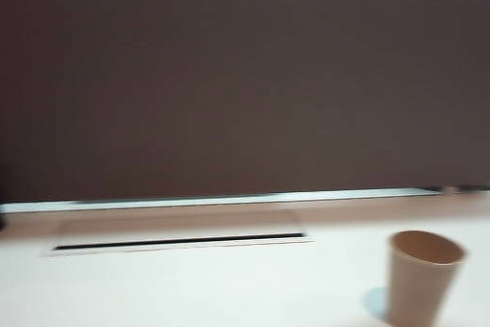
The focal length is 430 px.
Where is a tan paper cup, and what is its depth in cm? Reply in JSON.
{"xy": [427, 270], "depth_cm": 42.0}
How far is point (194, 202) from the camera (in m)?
0.78
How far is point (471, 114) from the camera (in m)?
0.76
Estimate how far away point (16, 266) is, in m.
0.58
